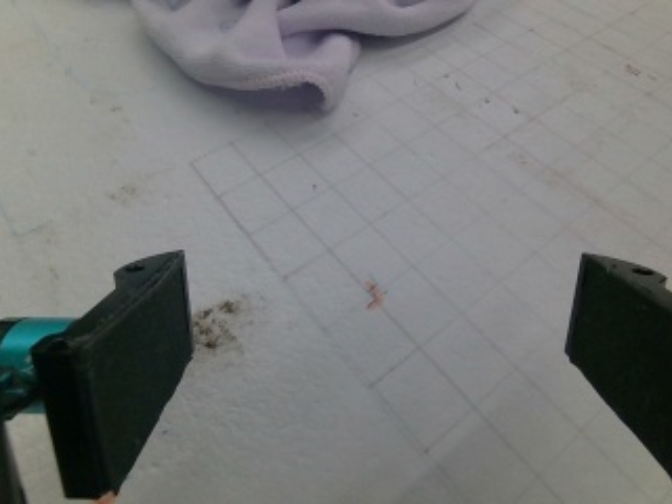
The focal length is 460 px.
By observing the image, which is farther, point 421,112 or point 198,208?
point 421,112

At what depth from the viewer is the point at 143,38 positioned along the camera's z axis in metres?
0.244

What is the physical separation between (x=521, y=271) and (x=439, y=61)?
0.127 meters

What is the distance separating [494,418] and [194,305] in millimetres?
102

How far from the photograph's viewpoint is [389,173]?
0.623ft

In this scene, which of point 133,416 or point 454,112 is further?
point 454,112

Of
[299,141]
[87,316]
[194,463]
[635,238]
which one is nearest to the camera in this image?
[87,316]

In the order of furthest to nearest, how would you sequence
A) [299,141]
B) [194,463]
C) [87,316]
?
[299,141] > [194,463] > [87,316]

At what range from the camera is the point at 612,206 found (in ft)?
0.592

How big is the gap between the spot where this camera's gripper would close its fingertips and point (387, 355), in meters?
0.041

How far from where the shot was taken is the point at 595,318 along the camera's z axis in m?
0.090

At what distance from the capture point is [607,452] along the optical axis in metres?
0.129

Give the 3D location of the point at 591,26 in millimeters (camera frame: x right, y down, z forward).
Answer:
(143, -127, 255)

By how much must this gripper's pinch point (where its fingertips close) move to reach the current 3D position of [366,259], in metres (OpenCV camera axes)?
(0.002, -0.005, 0.052)

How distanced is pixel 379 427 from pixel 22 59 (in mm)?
252

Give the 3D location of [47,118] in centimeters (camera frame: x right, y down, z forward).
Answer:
(-13.3, -6.1, 20.8)

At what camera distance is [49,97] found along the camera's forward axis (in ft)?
0.708

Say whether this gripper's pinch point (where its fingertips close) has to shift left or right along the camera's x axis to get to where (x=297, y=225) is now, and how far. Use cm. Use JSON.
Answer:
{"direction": "left", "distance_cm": 2.4}

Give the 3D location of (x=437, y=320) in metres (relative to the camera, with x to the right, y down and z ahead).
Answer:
(0.034, 0.023, 0.152)

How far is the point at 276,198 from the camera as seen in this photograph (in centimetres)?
18.2

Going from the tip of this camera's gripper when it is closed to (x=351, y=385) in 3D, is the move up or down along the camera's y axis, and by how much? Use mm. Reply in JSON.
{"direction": "down", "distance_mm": 33}

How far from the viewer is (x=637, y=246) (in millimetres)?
170

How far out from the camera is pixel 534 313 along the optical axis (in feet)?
0.505

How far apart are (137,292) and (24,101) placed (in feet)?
0.631

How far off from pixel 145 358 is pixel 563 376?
12.3 cm

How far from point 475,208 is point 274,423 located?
0.359 feet
